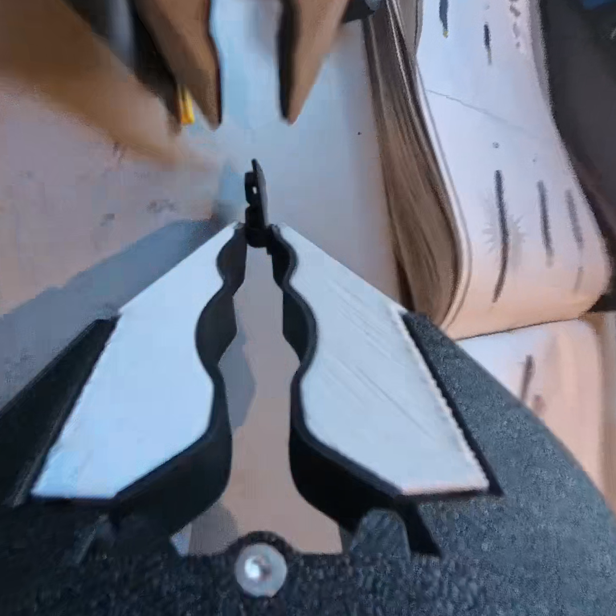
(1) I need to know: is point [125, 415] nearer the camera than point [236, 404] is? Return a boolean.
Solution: True
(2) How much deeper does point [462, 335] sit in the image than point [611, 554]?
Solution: Around 17.4 centimeters deeper.
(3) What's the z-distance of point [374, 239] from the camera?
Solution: It's roughly 22.1 centimeters from the lens.
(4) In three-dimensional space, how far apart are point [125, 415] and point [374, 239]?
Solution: They're about 16.8 centimeters apart.
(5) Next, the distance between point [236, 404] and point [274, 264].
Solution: They're about 5.6 centimeters apart.
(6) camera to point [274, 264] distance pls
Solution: It's 13.7 centimeters away.
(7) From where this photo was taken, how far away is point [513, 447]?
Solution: The camera is 7.6 centimeters from point [513, 447].
